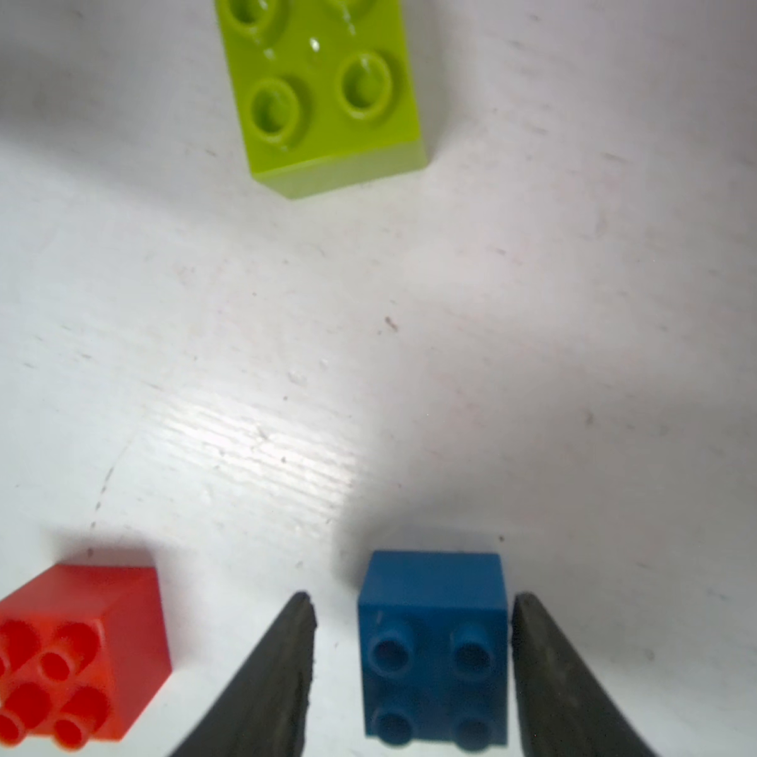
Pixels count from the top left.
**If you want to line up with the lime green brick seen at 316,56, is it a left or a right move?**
left

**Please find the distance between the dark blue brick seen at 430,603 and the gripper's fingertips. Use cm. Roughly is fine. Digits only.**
1

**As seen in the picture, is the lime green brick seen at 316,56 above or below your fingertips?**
above

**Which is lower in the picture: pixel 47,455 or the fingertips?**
the fingertips

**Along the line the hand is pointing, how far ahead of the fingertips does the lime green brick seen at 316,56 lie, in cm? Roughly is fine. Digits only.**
3

